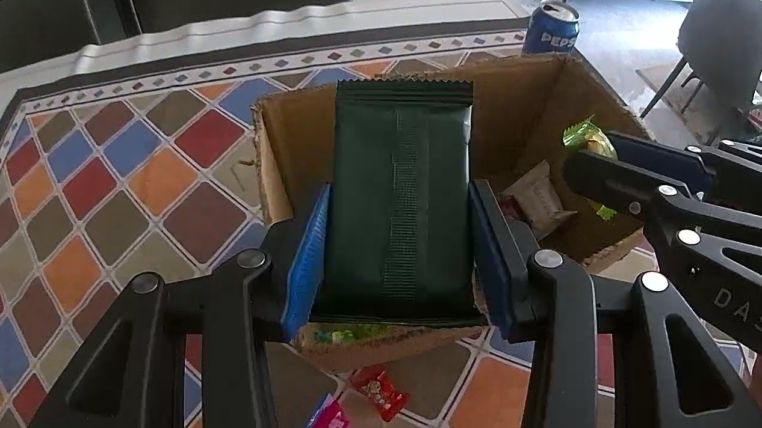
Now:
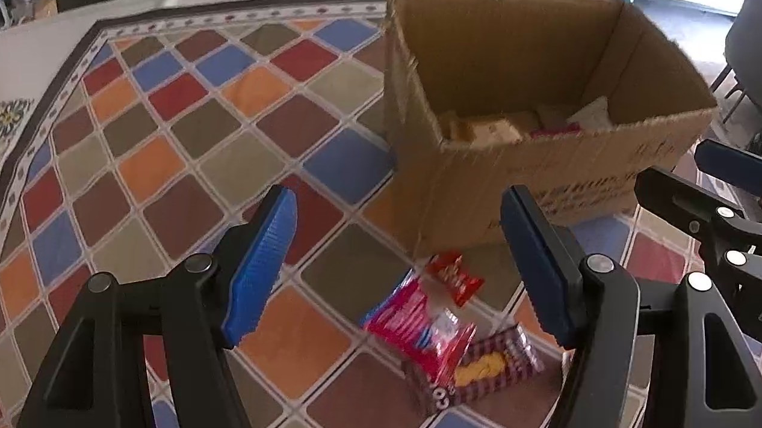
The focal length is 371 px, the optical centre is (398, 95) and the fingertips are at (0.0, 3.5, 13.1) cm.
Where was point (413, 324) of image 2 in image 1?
out of view
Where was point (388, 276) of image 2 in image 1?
[309, 399]
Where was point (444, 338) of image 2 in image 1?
out of view
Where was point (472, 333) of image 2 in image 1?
out of view
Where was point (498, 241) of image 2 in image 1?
[424, 350]
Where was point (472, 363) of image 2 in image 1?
out of view
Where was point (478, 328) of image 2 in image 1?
out of view
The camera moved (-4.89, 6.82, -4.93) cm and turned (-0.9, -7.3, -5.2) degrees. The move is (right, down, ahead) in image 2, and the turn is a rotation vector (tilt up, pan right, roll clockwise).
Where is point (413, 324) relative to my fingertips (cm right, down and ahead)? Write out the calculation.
In image 1: out of view, so can't triangulate
Depth ≈ 20.3 cm
Right of the camera ≈ 1.0 cm
Down from the camera ≈ 14.5 cm
From the fingertips = (right, down, depth) − fingertips = (1.0, 14.5, 20.3) − (0.0, 3.5, 13.1) = (1.0, 11.0, 7.2) cm
Would closing now pinch that exact spot? no
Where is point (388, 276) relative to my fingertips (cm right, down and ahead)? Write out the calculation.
In image 1: (309, 399)
Lens distortion: too large to triangulate
Depth ≈ 26.1 cm
Right of the camera ≈ -0.8 cm
Down from the camera ≈ 13.9 cm
From the fingertips = (right, down, depth) − fingertips = (-0.8, 13.9, 26.1) − (0.0, 3.5, 13.1) = (-0.8, 10.4, 13.0) cm
Would closing now pinch that exact spot? no
